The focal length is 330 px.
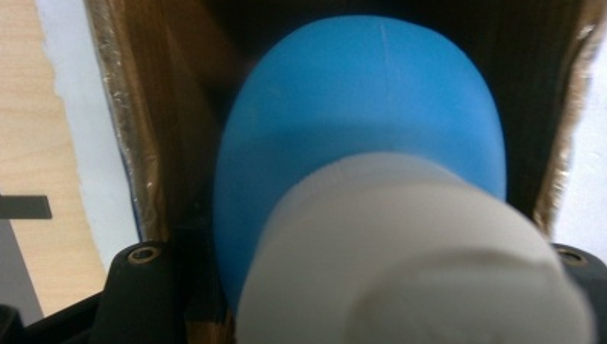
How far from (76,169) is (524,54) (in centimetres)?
30.4

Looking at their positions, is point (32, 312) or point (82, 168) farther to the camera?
point (32, 312)

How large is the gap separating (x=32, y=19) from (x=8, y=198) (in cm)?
15.1

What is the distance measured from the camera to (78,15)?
21.8cm

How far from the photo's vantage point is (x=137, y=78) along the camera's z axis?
7.2 cm

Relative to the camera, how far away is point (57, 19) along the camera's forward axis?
219mm

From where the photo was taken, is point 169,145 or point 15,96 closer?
point 169,145

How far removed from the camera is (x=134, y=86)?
71 mm

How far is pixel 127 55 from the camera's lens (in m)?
0.069

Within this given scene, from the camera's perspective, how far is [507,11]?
87mm

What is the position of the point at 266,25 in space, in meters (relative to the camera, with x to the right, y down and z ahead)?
(-0.024, -0.096, 0.214)

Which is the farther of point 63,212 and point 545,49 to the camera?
point 63,212

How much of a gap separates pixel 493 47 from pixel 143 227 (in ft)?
0.331

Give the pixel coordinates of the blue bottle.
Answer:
[358, 114]

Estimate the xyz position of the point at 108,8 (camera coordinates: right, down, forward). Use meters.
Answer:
(-0.038, -0.032, 0.063)

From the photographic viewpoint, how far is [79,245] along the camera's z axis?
0.957 feet

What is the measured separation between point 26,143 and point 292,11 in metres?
0.234

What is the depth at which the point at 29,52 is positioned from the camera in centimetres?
23.4
